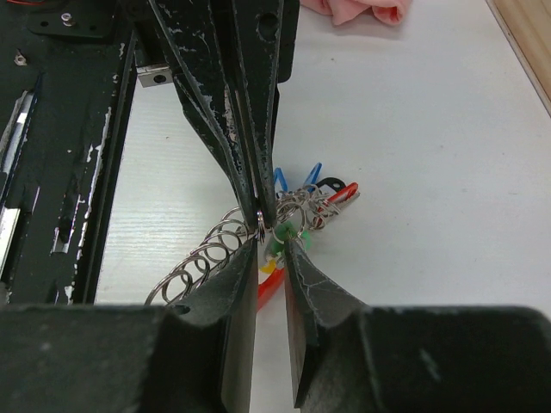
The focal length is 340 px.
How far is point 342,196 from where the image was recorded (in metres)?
0.259

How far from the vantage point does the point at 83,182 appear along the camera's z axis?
24.7 centimetres

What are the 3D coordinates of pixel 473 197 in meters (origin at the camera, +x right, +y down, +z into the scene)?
(0.165, -0.009, 0.278)

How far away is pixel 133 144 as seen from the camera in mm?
264

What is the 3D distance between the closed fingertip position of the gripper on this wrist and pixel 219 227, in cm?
10.1

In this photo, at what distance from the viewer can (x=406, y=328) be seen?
0.033 m

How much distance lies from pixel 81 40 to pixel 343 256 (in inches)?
11.23

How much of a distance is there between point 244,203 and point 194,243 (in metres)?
0.115

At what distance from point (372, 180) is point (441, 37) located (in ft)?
0.617

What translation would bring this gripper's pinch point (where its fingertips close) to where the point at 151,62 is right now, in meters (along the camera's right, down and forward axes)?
(-0.059, -0.089, 0.016)

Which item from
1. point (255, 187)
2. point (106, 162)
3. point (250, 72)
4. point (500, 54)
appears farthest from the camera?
point (500, 54)

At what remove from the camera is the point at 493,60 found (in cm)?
33.5

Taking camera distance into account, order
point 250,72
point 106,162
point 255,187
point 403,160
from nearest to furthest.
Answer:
1. point 250,72
2. point 255,187
3. point 106,162
4. point 403,160

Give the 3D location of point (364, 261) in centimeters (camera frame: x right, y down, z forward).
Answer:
(6.6, 4.0, 24.9)

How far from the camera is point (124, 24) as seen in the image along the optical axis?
0.302 m

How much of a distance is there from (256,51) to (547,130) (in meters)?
0.323

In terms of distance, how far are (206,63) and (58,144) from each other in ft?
0.654

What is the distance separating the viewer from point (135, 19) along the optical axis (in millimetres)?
130

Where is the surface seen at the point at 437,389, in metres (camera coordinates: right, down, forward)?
(0.014, 0.016, 0.029)

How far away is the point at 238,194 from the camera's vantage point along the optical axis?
5.48 inches

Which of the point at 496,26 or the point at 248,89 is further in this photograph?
the point at 496,26

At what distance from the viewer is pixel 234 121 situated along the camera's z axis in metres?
0.126

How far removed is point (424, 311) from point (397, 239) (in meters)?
0.238

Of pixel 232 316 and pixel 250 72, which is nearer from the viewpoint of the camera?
pixel 232 316

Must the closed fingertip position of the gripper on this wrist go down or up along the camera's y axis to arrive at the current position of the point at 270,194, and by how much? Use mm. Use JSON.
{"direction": "up", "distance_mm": 23}

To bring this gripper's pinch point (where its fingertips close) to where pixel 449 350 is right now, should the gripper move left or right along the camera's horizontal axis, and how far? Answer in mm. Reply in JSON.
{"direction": "right", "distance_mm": 18}

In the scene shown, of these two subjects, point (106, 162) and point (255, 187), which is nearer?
point (255, 187)
